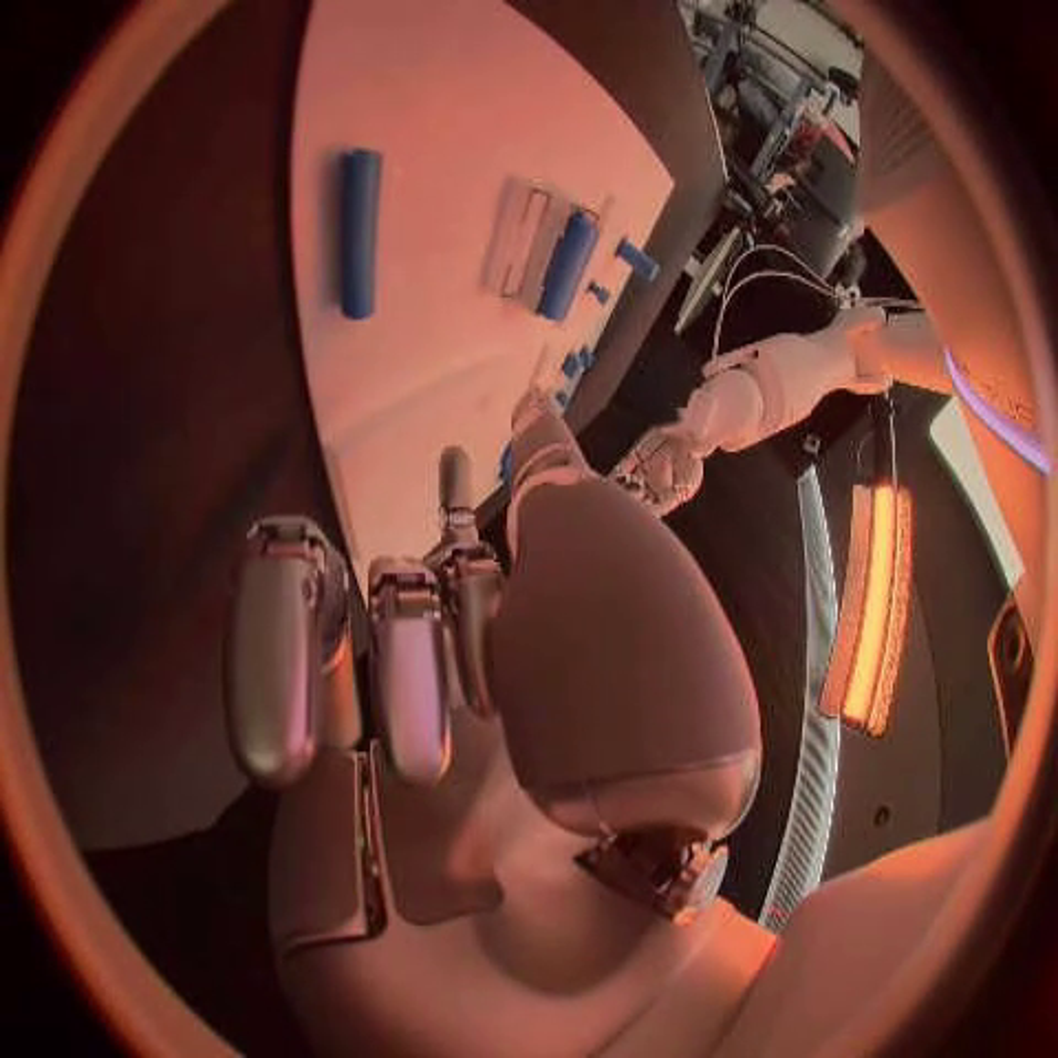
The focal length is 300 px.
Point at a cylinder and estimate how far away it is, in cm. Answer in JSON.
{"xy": [569, 263], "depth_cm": 16.1}
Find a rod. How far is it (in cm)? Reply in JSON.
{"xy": [353, 232], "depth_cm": 7.2}
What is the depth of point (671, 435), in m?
0.360
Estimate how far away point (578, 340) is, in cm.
32.6
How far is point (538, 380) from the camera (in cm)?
31.2
